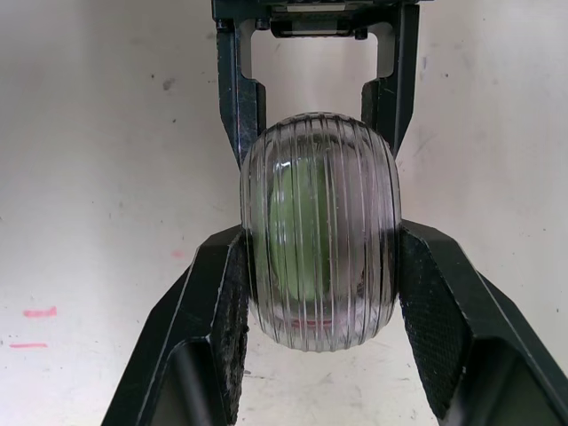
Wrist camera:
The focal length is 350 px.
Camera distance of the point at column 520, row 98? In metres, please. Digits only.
0.189
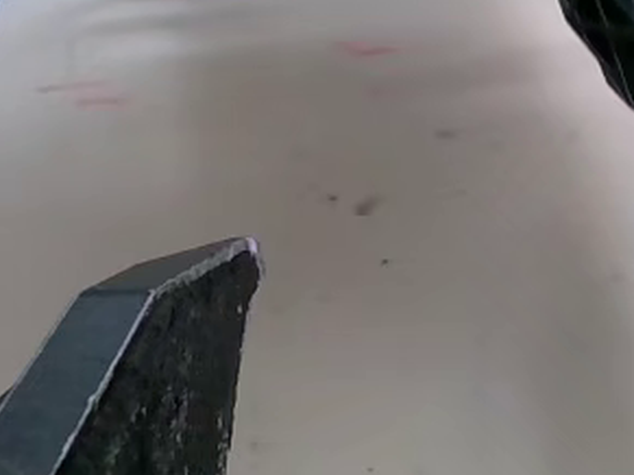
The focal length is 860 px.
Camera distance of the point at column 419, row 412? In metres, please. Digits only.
0.197
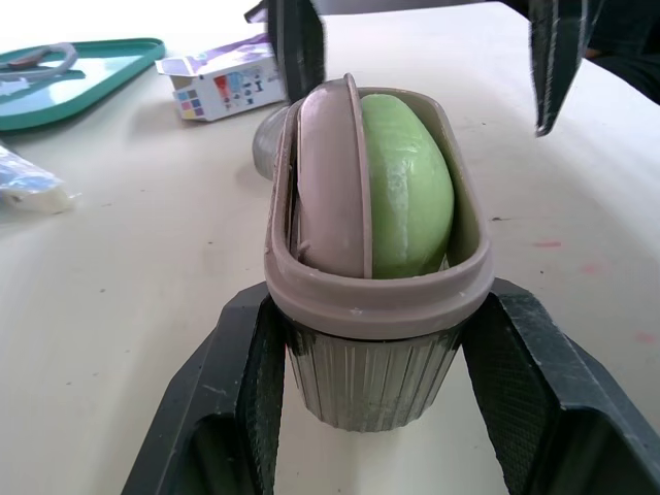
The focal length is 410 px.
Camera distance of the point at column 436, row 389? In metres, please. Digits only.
0.097
